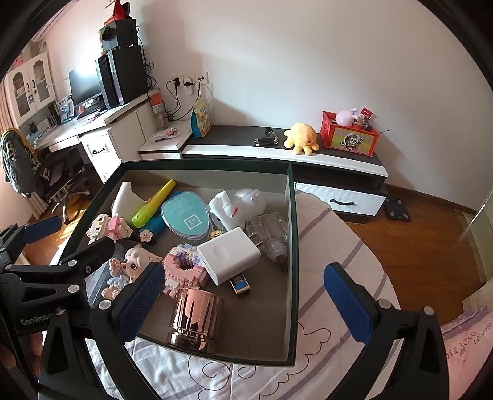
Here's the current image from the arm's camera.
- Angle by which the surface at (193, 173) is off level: 81°
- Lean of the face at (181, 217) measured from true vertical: 83°
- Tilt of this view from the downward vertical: 45°
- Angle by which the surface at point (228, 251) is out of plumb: 83°
